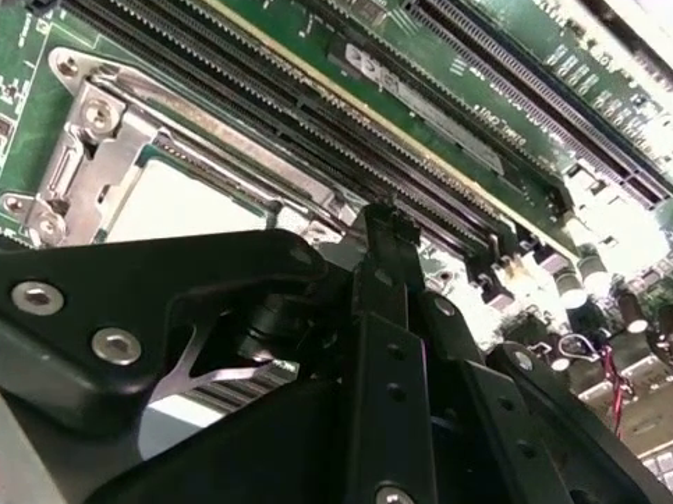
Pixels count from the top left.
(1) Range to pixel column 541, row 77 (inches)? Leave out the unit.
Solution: 5.1
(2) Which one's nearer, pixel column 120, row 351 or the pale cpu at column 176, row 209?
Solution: pixel column 120, row 351
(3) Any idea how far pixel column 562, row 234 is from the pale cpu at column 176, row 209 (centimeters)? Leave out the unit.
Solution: 10.7
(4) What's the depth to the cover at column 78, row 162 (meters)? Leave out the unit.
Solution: 0.156
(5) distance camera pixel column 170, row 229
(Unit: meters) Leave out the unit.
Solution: 0.167
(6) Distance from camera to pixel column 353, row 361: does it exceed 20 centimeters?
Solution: No
